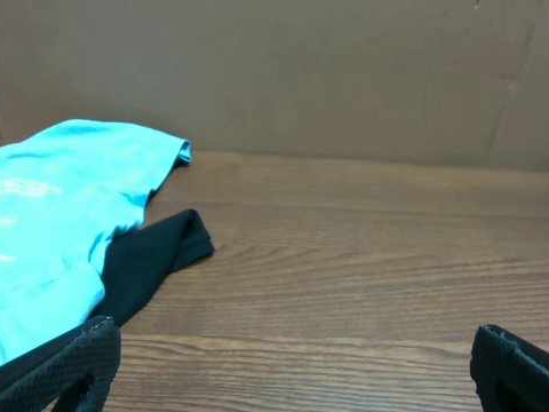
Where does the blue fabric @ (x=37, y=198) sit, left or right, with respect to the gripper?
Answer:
Left, that's it.
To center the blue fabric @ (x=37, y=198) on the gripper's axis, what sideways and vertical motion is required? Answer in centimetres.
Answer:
You'd move 28.5 cm left and 9.6 cm down.
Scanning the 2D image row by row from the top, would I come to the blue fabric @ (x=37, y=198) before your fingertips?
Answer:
Yes.
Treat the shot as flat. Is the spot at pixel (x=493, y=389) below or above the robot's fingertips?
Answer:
In the shot, the spot at pixel (x=493, y=389) is below the robot's fingertips.
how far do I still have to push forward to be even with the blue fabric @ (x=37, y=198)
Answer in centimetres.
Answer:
29.3 cm along the approach axis.
